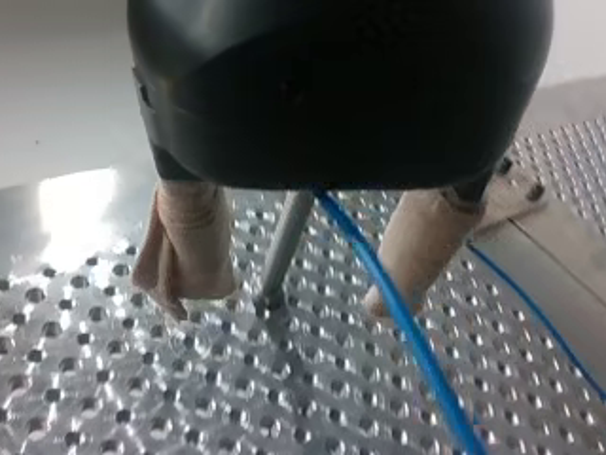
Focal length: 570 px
Query: camera to the spot at pixel column 559, row 391 longer than camera to the spot at pixel column 578, row 50? Format: JSON
Result: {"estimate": false}
Query: What's the z-distance of the spot at pixel column 186, row 323 from the camera? Measure in cm. Format: JSON
Result: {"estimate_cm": 26.3}
Query: Estimate how far from the lens the spot at pixel column 588, row 372 is. Measure in cm. Format: JSON
Result: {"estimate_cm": 31.6}
Query: Depth of the spot at pixel column 88, row 48 from the viewer? Measure in cm. Format: JSON
Result: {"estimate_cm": 41.6}
Query: Let me know the depth of the spot at pixel column 63, row 139. Measure in cm. Format: JSON
Result: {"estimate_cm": 33.3}
Query: does the spot at pixel column 377, row 327 sit further than 13 cm away from the lens
Format: JSON
Result: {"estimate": true}
